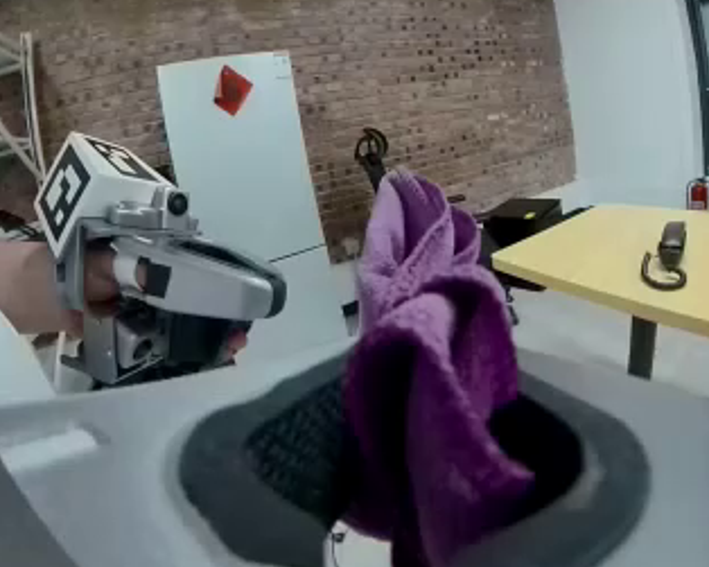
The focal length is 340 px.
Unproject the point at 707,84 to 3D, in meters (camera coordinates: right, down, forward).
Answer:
(2.620, -1.285, 1.379)

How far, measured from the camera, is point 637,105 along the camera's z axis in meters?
1.817

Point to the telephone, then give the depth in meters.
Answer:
(669, 254), 0.531 meters

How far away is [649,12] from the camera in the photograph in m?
1.332

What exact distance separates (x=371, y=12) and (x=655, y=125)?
233.4cm

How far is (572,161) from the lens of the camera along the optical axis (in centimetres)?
261.7

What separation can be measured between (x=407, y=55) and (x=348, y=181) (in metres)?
0.949

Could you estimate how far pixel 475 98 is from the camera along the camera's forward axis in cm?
211.8

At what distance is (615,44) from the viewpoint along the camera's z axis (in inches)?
67.47

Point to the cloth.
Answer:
(423, 373)

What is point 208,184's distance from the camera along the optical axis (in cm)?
126.5

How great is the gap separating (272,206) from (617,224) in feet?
4.166

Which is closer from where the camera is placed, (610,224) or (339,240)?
(610,224)

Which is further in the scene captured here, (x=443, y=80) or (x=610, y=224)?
(x=443, y=80)

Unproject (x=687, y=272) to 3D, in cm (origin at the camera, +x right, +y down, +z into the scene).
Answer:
(67.2, 2.9, 51.3)

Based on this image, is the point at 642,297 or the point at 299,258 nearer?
the point at 642,297

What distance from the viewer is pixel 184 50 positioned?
1523mm

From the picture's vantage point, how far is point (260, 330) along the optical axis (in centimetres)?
154.4

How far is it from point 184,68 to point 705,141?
11.222 ft
